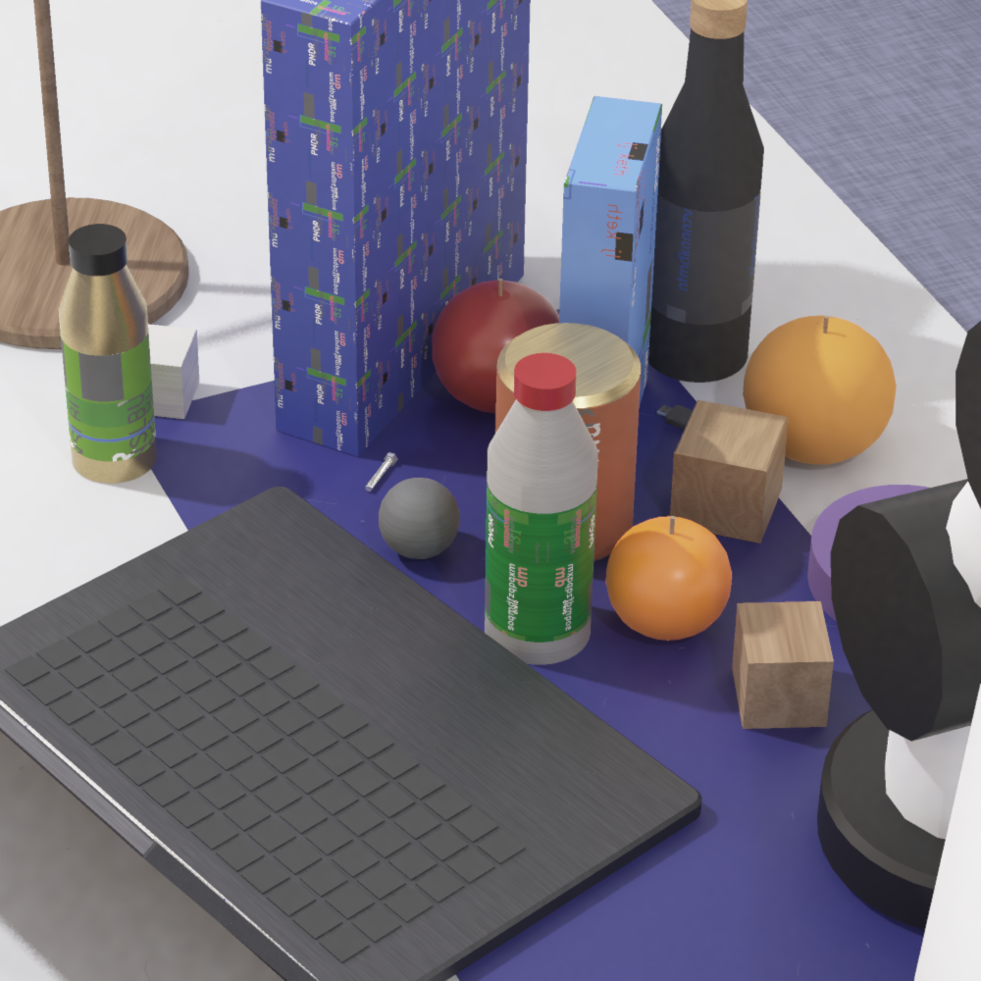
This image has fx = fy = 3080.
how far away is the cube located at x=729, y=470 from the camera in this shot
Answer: 161 cm.
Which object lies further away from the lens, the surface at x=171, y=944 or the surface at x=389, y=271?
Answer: The surface at x=389, y=271.
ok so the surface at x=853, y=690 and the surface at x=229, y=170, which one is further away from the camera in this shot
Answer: The surface at x=229, y=170.
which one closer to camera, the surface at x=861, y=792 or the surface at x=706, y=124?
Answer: The surface at x=861, y=792.
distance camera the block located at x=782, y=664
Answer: 150 cm.
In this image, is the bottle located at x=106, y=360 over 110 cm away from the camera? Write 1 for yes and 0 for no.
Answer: 1
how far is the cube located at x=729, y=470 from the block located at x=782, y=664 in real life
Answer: 15 cm.
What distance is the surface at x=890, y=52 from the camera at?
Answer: 338 cm.
